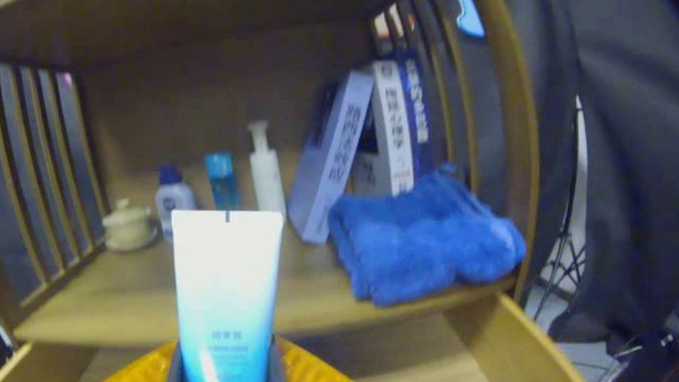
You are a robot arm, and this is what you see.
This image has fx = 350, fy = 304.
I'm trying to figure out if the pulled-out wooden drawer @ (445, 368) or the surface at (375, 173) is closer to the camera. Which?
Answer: the pulled-out wooden drawer @ (445, 368)
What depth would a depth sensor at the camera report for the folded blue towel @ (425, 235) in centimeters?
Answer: about 32.1 centimetres
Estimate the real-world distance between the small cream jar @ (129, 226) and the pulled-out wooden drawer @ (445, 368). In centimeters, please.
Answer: about 49.9 centimetres
